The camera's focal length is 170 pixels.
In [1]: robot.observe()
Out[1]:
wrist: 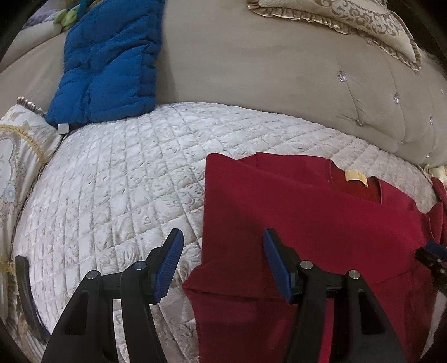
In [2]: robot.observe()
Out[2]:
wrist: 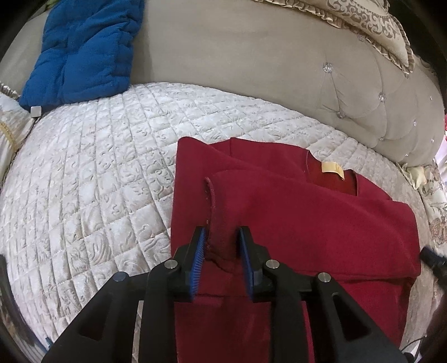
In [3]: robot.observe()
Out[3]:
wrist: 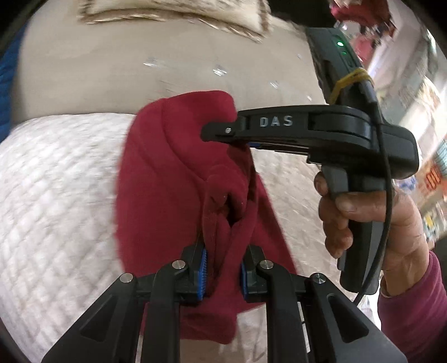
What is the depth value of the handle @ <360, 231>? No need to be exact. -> The camera is 9 centimeters from the handle @ <360, 231>.
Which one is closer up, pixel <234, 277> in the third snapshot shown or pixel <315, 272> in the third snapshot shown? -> Pretty sure it's pixel <234, 277> in the third snapshot shown.
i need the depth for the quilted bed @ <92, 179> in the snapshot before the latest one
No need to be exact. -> It's 17 centimeters away.
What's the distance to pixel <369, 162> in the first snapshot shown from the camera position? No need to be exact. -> Close to 24 centimeters.
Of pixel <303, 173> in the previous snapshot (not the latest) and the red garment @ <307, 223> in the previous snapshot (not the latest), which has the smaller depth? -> That would be the red garment @ <307, 223> in the previous snapshot (not the latest).
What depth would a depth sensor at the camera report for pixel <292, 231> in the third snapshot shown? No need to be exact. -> Roughly 29 centimeters.
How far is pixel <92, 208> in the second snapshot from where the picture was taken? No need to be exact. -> Maybe 15 centimeters.
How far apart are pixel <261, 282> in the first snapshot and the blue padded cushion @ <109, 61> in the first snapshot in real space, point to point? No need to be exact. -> They're about 54 centimeters apart.
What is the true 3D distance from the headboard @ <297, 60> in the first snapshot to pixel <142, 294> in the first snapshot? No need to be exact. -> Roughly 42 centimeters.
